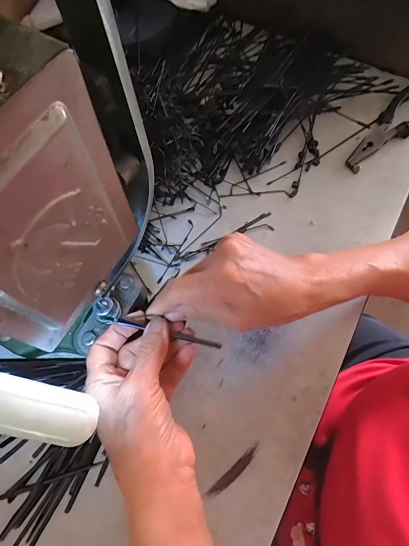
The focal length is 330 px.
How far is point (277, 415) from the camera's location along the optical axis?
1.004 ft

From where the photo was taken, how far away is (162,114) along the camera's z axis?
36.6cm

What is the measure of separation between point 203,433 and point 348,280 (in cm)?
18.7

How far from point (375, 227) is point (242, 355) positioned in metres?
0.218

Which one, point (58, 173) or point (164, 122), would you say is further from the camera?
point (164, 122)

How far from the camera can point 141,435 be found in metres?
0.201

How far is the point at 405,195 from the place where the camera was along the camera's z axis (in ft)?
1.289

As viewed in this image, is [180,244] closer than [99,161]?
No

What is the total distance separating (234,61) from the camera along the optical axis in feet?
1.475

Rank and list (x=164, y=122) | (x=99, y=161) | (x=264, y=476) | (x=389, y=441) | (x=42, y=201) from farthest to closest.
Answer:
(x=164, y=122) → (x=264, y=476) → (x=389, y=441) → (x=99, y=161) → (x=42, y=201)

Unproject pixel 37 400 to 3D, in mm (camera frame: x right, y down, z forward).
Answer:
(-74, 56, 145)

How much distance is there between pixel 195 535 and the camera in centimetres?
20.2

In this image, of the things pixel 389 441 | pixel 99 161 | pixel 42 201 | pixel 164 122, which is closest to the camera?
pixel 42 201

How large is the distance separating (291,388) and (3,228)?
284 mm

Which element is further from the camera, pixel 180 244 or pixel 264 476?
pixel 180 244

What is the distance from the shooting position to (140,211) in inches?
9.91

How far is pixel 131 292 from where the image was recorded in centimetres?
31.8

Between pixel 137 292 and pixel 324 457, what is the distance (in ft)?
0.855

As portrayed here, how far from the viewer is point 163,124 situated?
0.363 metres

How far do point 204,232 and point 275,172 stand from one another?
0.125 metres

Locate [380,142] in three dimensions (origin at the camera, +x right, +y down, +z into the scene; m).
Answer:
(0.222, -0.165, 0.413)

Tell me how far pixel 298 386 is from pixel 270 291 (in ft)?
0.428

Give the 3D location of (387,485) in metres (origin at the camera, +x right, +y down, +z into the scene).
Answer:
(0.129, 0.150, 0.232)
